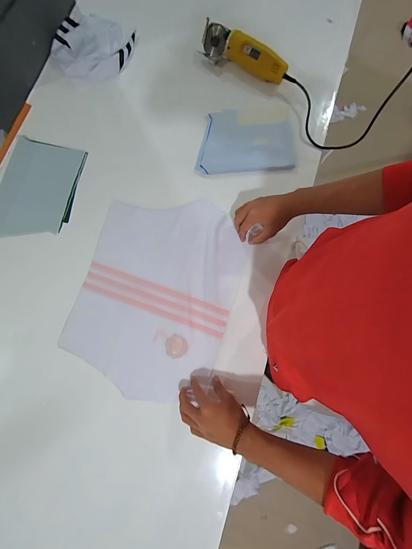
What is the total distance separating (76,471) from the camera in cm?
68.1

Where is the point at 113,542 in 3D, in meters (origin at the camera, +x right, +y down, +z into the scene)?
(-0.204, 0.590, 0.546)

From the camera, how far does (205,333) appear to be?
1.819 ft

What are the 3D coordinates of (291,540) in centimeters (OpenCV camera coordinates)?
(41.0, 128.0, 119.2)

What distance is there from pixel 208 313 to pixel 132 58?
2.406 ft

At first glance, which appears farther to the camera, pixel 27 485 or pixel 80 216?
pixel 27 485

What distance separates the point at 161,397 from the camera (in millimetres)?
526

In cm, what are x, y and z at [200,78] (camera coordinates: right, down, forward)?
(-1.6, -53.3, 67.4)

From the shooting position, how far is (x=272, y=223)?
0.513 metres

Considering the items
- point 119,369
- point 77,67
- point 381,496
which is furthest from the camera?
point 77,67

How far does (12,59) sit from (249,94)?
1.957 ft

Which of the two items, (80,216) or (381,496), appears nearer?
(381,496)

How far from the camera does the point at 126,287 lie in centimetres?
57.0

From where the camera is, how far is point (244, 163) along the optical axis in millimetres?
621

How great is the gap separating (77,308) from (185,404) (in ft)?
1.026

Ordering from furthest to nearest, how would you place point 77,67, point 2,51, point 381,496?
point 77,67, point 2,51, point 381,496

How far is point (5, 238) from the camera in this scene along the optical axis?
59.1 cm

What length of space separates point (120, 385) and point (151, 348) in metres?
0.098

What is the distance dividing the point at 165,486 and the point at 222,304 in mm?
529

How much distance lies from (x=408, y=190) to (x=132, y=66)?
74.2 centimetres

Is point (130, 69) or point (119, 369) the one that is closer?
point (119, 369)

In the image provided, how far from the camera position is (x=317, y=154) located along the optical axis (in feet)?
2.063

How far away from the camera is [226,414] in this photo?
448 mm
